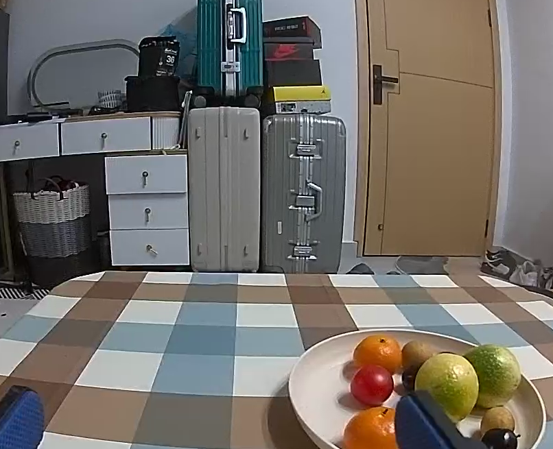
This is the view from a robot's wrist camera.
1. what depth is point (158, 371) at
0.33 metres
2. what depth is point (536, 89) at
2.08 metres
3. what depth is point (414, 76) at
2.26 metres
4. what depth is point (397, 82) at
2.25 metres
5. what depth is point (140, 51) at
1.66 metres
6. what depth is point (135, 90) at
1.69 metres
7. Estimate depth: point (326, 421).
0.27 metres
